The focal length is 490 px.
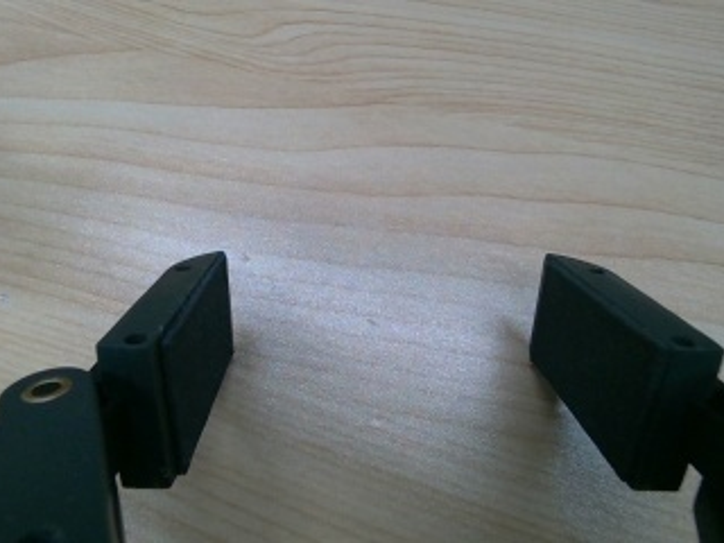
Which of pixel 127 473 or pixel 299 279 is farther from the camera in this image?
pixel 299 279

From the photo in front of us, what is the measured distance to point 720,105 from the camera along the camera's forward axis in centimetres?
14.5

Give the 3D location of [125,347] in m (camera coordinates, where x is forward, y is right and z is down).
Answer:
(0.062, -0.031, 0.010)

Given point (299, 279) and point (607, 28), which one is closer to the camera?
point (299, 279)

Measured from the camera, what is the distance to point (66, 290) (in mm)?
109

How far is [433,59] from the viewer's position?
0.149 m

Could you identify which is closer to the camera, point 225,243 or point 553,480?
point 553,480

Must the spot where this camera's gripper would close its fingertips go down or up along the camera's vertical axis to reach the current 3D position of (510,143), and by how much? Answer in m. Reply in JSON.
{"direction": "up", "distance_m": 0.043}

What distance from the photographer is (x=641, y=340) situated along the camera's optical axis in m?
0.068

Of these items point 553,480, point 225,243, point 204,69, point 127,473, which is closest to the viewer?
point 127,473

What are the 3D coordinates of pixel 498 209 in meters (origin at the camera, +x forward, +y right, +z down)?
(0.124, 0.034, -0.015)

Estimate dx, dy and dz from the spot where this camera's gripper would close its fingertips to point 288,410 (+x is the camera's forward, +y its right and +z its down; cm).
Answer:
(-1.4, -1.9, 2.0)

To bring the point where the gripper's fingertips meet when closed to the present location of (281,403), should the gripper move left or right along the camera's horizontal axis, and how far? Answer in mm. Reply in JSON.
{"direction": "left", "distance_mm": 21}

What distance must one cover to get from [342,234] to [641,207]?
2.97 inches

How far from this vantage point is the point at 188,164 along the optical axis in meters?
0.127

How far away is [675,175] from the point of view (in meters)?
0.131

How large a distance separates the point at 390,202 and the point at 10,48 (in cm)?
12.9

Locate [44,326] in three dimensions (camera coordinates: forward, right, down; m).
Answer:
(0.105, -0.070, 0.012)

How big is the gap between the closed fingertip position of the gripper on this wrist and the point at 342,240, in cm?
1.9

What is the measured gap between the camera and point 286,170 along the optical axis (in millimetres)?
127

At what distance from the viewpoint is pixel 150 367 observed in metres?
0.062

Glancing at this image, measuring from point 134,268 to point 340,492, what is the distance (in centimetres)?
6.8

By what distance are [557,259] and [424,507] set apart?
5.2cm

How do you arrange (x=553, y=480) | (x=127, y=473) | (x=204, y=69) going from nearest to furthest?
(x=127, y=473), (x=553, y=480), (x=204, y=69)

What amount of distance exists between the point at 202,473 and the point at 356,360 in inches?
1.47

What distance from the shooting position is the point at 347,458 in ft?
0.311

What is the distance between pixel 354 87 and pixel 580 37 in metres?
0.075
